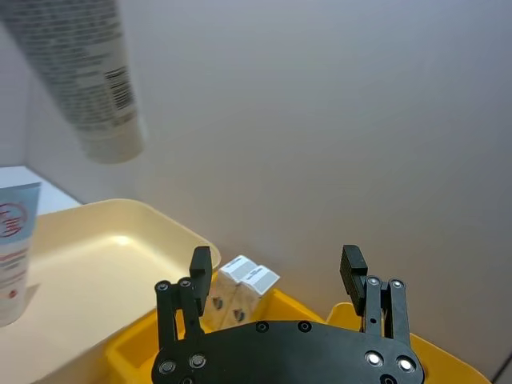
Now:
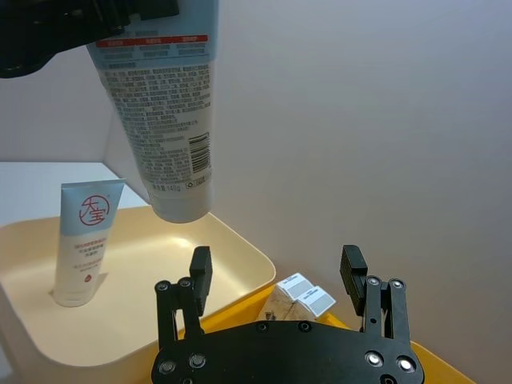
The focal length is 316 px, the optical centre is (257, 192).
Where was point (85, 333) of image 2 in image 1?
[16, 352]
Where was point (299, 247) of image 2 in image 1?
[240, 230]
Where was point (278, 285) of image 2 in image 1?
[221, 269]
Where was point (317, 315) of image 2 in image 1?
[261, 293]
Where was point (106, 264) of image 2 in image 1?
[33, 275]
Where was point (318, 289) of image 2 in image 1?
[261, 268]
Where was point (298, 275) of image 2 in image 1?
[241, 257]
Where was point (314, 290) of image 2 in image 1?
[258, 270]
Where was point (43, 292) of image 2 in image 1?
out of view
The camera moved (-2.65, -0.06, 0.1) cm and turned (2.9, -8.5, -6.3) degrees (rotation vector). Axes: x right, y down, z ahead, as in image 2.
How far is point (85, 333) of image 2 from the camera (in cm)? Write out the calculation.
Same point in image 1: (16, 352)
Lens distortion: small
With the camera's turn undone = (16, 352) rotated by (-2.9, 8.5, 6.3) degrees = (63, 332)
Parallax in x = 63 - 85 = -22 px
Pixels from centre = 63 - 257 = -194 px
Depth = (focal length * move right - pixels from centre * move ahead) / parallax = (316 * (-2.65) - (-194) * 0.1) / (-22) = (-837.4 - (-19.4)) / (-22) = -818 / (-22) = 37.2 cm
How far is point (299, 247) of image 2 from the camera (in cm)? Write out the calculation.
Same point in image 1: (240, 230)
Lens distortion: small
With the camera's turn undone = (240, 230) rotated by (-2.9, 8.5, 6.3) degrees = (282, 247)
Parallax in x = 282 - 299 = -17 px
Pixels from centre = 282 - 257 = 25 px
Depth = (focal length * move right - pixels from centre * move ahead) / parallax = (316 * (-2.65) - 25 * 0.1) / (-17) = (-837.4 - 2.5) / (-17) = -839.9 / (-17) = 49.4 cm
